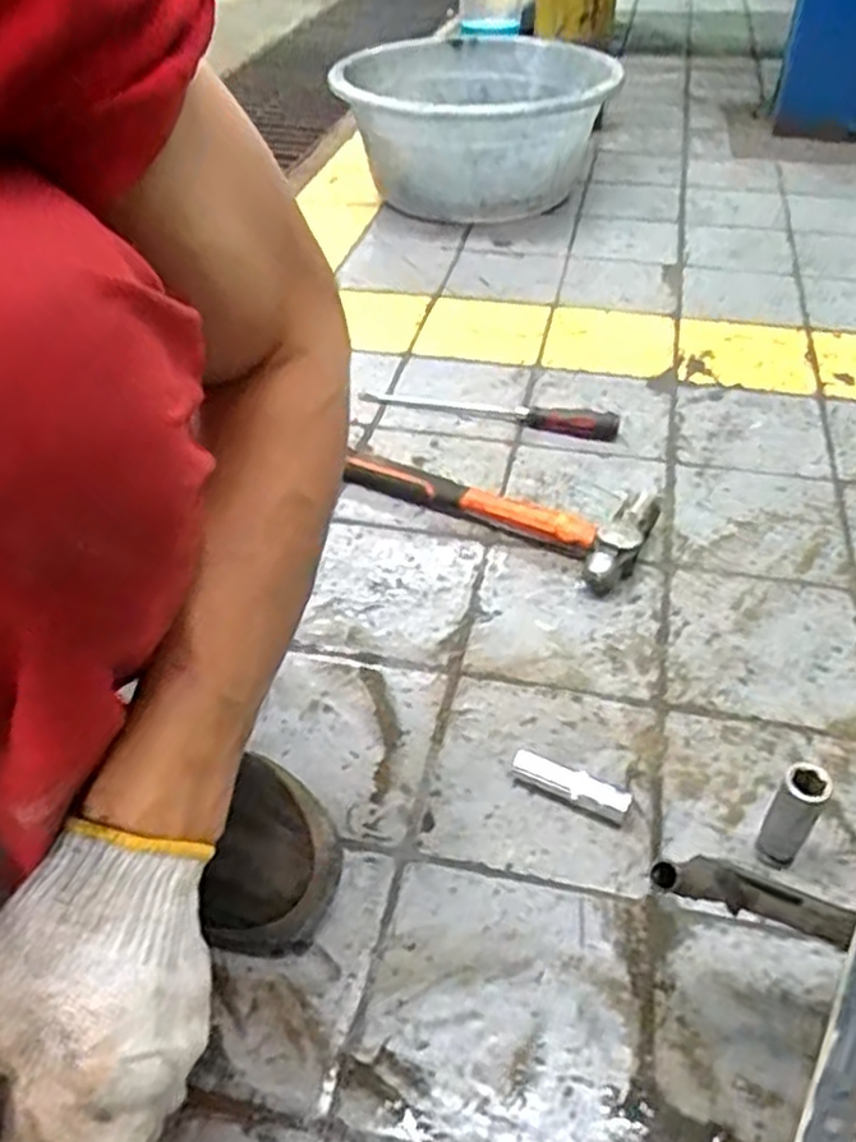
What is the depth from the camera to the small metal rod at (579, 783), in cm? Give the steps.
Edges: (513, 758), (628, 812)
True span parallel to the image plane ≈ 8.4 cm
Span in pixels = √((628 - 513)² + (812 - 758)²) = 127 px
Focal length ≈ 850 px
Distance from the camera = focal length · true span / span in pixels = 850 · 8.4 / 127 = 56.2 cm
